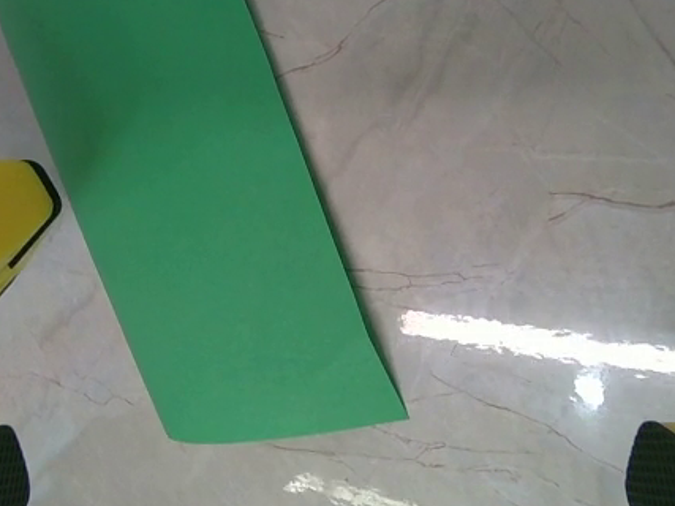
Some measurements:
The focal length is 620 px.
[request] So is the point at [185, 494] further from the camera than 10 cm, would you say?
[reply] yep
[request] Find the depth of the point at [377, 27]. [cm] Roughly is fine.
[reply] 12 cm, roughly.
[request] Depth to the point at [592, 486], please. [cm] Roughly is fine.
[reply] I'd estimate 13 cm.
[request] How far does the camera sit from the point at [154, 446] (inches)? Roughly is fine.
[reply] The depth is 9 in.
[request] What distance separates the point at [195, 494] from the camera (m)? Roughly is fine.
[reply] 0.22 m from the camera.
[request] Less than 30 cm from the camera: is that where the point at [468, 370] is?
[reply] yep
